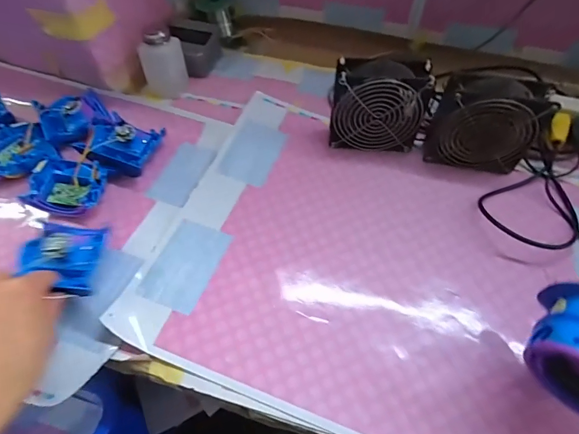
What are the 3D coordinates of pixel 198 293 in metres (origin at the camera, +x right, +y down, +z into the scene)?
(-0.102, 0.085, 0.399)

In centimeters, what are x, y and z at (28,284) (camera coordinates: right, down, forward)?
(-21.0, 5.4, 28.6)

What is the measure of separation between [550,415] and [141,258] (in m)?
0.444

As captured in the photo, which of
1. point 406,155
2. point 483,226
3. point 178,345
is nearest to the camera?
point 178,345

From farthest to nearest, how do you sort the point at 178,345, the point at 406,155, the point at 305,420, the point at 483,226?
the point at 406,155
the point at 483,226
the point at 178,345
the point at 305,420

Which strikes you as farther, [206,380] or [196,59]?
[196,59]

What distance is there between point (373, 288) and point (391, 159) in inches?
8.05

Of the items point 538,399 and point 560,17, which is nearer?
point 538,399

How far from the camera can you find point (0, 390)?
24.1 cm

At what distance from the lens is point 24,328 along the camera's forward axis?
264 mm

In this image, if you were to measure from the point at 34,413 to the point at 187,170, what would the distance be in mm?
604

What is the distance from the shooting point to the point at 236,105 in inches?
22.91

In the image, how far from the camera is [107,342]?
0.365 m

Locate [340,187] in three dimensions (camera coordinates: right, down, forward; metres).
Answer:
(0.068, -0.040, 0.487)

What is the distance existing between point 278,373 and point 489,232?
296 mm

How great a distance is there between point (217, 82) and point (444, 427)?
0.580m

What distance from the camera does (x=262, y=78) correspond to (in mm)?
626

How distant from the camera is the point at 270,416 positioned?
1.105 ft

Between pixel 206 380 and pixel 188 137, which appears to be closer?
pixel 206 380

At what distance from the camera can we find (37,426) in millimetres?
688

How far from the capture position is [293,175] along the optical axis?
502 millimetres

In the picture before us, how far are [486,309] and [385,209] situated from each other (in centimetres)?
15.9

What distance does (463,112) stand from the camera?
44.0 cm
